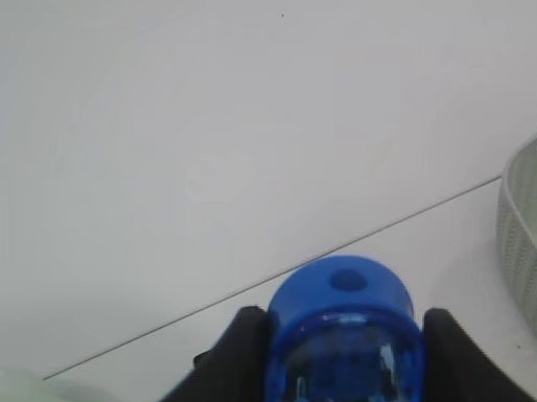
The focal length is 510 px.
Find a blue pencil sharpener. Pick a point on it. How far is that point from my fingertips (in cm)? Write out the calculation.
Where the fingertips would meet: pixel (345, 346), depth ~ 12.0 cm
Blue pencil sharpener: pixel (347, 349), depth ~ 10.0 cm
Forward = object depth - fingertip depth = 10.0 - 12.0 = -2.0 cm
Right of the fingertips ~ 0.0 cm
Down from the fingertips ~ -0.5 cm
Straight-line distance = sqrt(forward**2 + right**2 + down**2) = sqrt((-2.0)**2 + 0.0**2 + (-0.5)**2) = 2.1 cm
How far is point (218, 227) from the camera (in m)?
0.375
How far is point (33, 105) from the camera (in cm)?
46.2
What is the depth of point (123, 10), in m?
0.526
